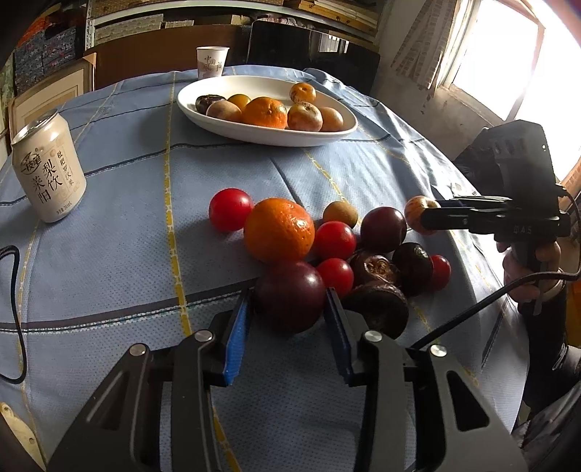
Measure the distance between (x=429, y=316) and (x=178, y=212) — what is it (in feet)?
0.706

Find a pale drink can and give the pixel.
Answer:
(49, 171)

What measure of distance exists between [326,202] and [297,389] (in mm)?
156

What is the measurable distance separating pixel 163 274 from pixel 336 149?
0.251 metres

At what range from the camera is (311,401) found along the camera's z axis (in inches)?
3.86

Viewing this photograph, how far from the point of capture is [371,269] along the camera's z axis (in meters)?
0.142

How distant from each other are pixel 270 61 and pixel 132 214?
1.280 meters

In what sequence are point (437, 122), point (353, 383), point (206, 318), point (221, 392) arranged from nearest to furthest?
point (353, 383), point (221, 392), point (206, 318), point (437, 122)

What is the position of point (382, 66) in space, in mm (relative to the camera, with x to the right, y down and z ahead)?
(717, -1306, 1201)

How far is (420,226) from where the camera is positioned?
0.170m

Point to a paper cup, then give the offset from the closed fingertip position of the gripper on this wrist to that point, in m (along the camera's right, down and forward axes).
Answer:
[212, 62], offset (-0.156, -0.407, 0.210)

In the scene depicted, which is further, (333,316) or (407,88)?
(407,88)

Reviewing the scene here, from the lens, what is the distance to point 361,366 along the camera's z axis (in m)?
0.064

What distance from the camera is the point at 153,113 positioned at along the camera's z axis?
0.828 feet

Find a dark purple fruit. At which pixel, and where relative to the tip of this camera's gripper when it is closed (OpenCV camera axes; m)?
(291, 301), offset (0.002, -0.005, -0.027)

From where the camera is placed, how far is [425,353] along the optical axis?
0.205 ft

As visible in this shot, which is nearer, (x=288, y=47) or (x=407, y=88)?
(x=288, y=47)

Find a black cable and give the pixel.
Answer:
[15, 291]

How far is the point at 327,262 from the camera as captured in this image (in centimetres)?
13.6

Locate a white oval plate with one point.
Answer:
[269,140]

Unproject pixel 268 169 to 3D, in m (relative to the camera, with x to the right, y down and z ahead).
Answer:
(-0.018, -0.069, 0.212)

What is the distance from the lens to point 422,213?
16.2 cm
